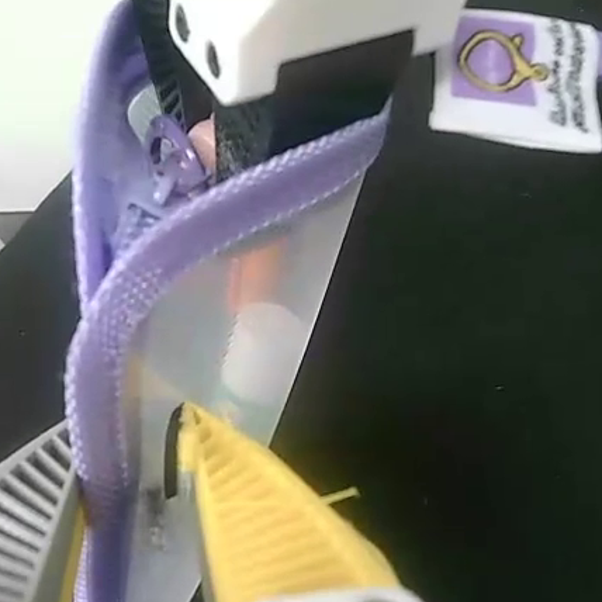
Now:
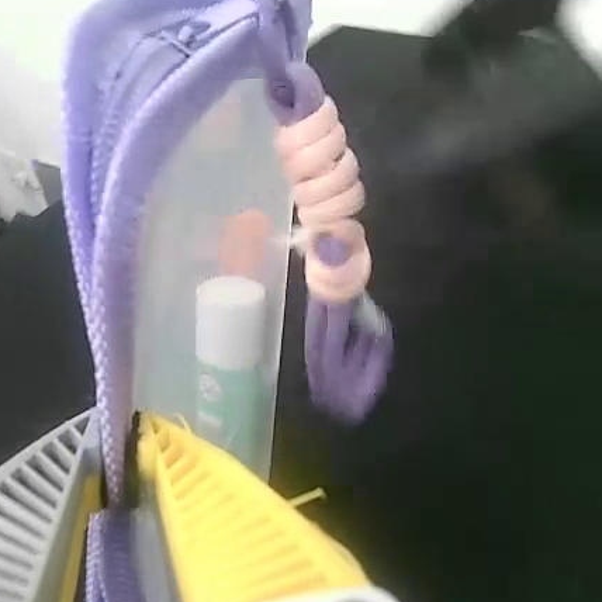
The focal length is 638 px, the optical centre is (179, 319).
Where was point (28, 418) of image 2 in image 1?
hidden
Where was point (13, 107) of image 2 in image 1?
out of view
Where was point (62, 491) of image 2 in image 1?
on the gripper
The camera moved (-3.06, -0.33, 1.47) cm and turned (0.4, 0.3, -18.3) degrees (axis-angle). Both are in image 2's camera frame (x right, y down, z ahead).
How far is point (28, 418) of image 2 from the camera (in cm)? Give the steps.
In image 1: hidden, so can't triangulate
Depth by eye ≈ 35.7 cm
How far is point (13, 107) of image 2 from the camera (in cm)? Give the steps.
In image 1: out of view, so can't triangulate
Depth by eye ≈ 151.8 cm
